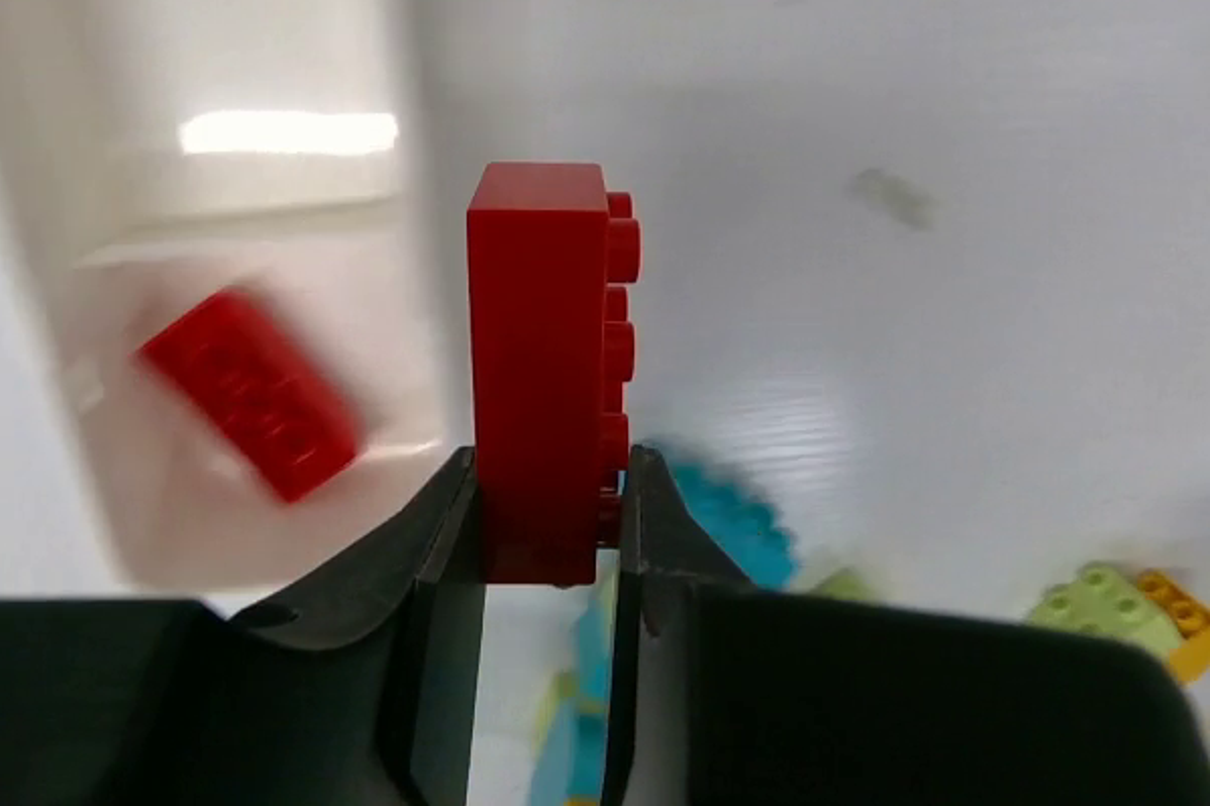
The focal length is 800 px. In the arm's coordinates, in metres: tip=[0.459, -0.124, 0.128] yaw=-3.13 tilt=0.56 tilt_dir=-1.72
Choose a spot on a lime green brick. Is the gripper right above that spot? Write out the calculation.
Lime green brick: at (1099, 605)
Going straight down, the gripper lands at: (511, 321)
Gap right in the image ≈ 0.220 m
Gap up in the image ≈ -0.111 m
Image right, in the arm's axes = (cos(yaw), sin(yaw)) = (cos(-3.13), sin(-3.13)) = (-1.000, -0.012)
Image up, in the arm's axes = (-sin(yaw), cos(yaw)) = (0.012, -1.000)
Move = gap right × image right + gap up × image up = 0.220 × (-1.000, -0.012) + (-0.111) × (0.012, -1.000) = (-0.221, 0.108) m
Target = tip + move = (0.459, -0.124) + (-0.221, 0.108) = (0.238, -0.016) m
Distance to move = √((-0.221)² + 0.108²) = 0.246 m
Lined up (within 0.02 m)? 0.246 ≥ 0.02, so no
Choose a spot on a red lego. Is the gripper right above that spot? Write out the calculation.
Red lego: at (225, 352)
Going straight down, the gripper lands at: (511, 321)
Gap right in the image ≈ -0.082 m
Gap up in the image ≈ -0.002 m
Image right, in the arm's axes = (cos(yaw), sin(yaw)) = (cos(-3.13), sin(-3.13)) = (-1.000, -0.012)
Image up, in the arm's axes = (-sin(yaw), cos(yaw)) = (0.012, -1.000)
Move = gap right × image right + gap up × image up = -0.082 × (-1.000, -0.012) + (-0.002) × (0.012, -1.000) = (0.082, 0.003) m
Target = tip + move = (0.459, -0.124) + (0.082, 0.003) = (0.541, -0.121) m
Distance to move = √(0.082² + 0.003²) = 0.082 m
Lined up (within 0.02 m)? 0.082 ≥ 0.02, so no
